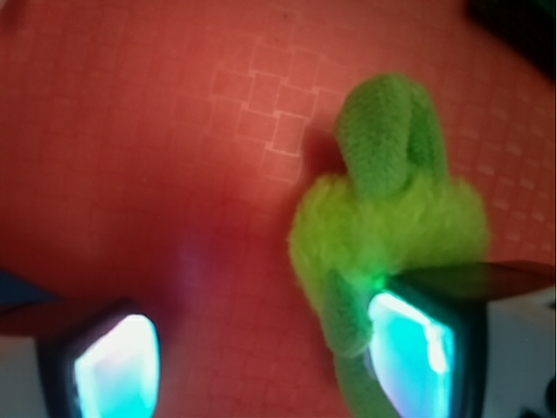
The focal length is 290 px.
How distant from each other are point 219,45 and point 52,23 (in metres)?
0.046

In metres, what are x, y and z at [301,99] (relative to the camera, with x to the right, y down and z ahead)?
(0.010, -0.030, 0.074)

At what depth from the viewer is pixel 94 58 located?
0.233 ft

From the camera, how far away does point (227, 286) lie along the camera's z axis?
80mm

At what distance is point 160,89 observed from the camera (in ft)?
0.238

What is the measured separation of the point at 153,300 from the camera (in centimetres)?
7.9

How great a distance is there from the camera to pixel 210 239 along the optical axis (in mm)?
78

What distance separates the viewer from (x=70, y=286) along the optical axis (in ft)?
0.256

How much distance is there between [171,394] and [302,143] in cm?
8.3

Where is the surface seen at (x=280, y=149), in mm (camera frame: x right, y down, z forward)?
(4, -17, 76)

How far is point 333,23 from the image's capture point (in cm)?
7.2

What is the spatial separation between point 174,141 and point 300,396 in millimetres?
83

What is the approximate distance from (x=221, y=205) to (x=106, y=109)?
3.9 centimetres

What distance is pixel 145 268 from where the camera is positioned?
0.078 meters
